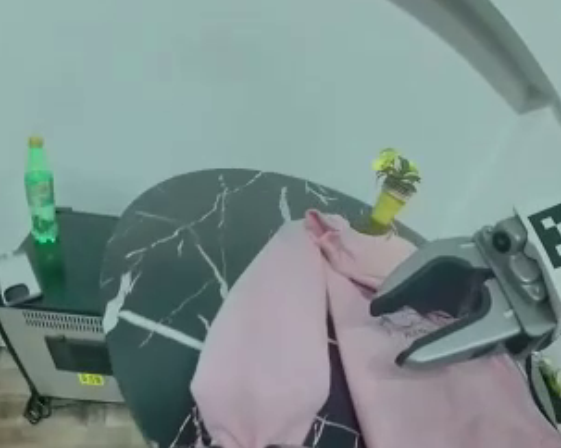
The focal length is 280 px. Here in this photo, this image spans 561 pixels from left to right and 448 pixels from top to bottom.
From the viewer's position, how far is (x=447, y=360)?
186 millimetres

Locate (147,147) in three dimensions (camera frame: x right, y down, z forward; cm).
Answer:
(-39.9, -25.5, 83.0)

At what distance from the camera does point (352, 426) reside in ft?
0.626

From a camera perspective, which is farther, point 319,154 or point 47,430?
point 319,154

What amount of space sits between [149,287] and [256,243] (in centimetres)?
17.5

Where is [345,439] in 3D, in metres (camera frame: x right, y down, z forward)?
(0.059, 0.166, 0.178)

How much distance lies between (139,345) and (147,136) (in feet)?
2.578

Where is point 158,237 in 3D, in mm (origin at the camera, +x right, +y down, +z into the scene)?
(-145, 12, 318)

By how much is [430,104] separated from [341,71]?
39.8cm

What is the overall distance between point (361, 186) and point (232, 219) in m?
0.851

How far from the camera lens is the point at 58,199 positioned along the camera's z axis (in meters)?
0.790

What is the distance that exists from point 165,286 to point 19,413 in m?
0.843

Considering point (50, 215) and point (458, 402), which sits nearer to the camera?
point (458, 402)

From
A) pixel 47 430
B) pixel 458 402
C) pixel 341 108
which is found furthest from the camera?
pixel 341 108

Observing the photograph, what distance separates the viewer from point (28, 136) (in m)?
0.671

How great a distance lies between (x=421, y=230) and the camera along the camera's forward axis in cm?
141.1

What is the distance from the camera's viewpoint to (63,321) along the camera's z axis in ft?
1.383

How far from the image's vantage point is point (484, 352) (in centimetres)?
18.4

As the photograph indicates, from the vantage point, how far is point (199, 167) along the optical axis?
91.9 centimetres

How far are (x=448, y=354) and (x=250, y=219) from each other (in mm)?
333

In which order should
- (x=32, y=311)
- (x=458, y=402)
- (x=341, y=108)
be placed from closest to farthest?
(x=458, y=402) < (x=32, y=311) < (x=341, y=108)

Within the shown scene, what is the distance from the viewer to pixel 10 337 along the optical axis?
15.58 inches
